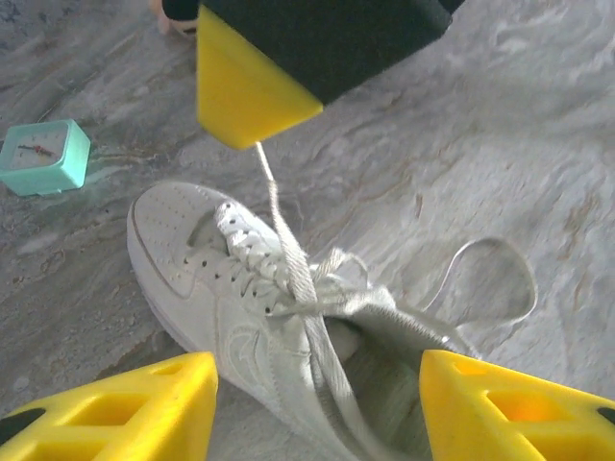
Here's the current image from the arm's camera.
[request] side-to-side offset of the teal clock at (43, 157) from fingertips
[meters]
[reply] It comes to 0.238 meters to the left.
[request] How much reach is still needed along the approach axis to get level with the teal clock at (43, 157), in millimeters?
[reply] Estimated 250 millimeters.
